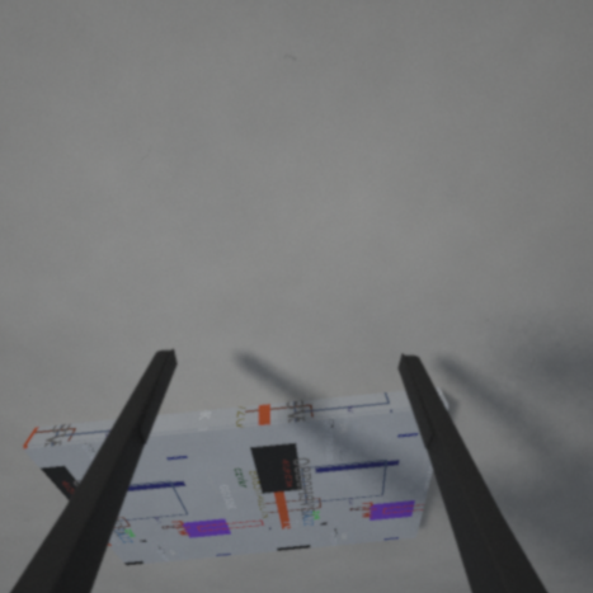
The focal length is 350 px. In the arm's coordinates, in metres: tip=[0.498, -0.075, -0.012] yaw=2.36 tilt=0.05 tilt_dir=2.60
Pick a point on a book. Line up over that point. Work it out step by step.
Book: at (258, 476)
Spot straight below the gripper: (286, 320)
Error right in the image ≈ -0.013 m
Error up in the image ≈ -0.092 m
Image right, in the arm's axes = (cos(yaw), sin(yaw)) = (cos(2.36), sin(2.36)) = (-0.710, 0.704)
Image up, in the arm's axes = (-sin(yaw), cos(yaw)) = (-0.704, -0.710)
Move = error right * image right + error up * image up = -0.013 * (-0.710, 0.704) + (-0.092) * (-0.704, -0.710) = (0.074, 0.056) m
Target = tip + move = (0.498, -0.075) + (0.074, 0.056) = (0.572, -0.019) m
Distance to move = sqrt(0.074^2 + 0.056^2) = 0.093 m
Lined up to begin with (within 0.02 m)? 0.093 >= 0.02, so no
